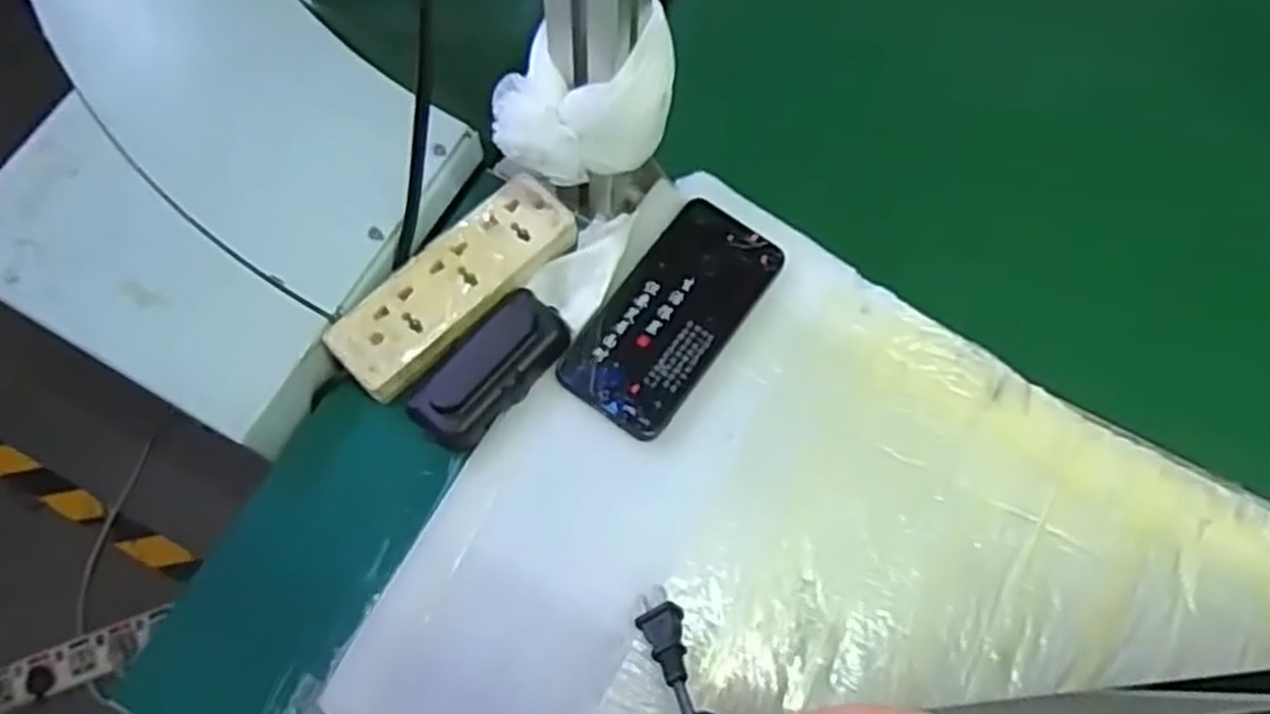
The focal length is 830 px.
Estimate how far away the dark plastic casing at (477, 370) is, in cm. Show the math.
Edge pixels: (426, 432), (551, 307)
Physical size across the view ≈ 10.7 cm
Size in pixels = √((551 − 426)² + (432 − 307)²) = 177 px
Distance = focal length × physical size / size in pixels = 830 × 10.7 / 177 = 50.2 cm
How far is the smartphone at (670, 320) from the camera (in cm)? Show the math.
Edge pixels: (737, 219), (597, 412)
Physical size across the view ≈ 14.9 cm
Size in pixels = √((737 − 597)² + (412 − 219)²) = 238 px
Distance = focal length × physical size / size in pixels = 830 × 14.9 / 238 = 52.0 cm
